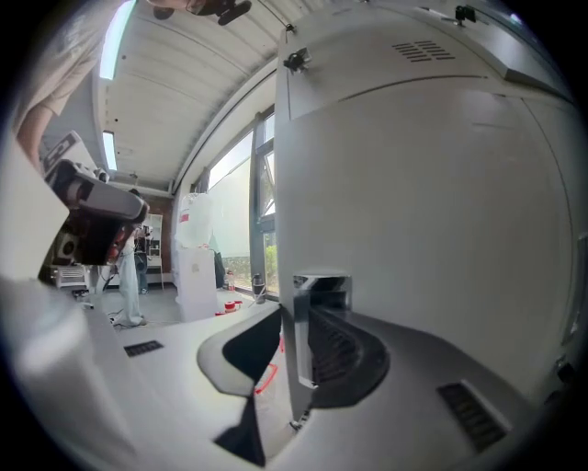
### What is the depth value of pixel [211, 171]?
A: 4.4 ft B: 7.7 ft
B

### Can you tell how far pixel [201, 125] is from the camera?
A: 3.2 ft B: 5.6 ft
B

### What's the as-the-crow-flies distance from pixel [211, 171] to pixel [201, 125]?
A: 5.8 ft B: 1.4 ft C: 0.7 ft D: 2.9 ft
D

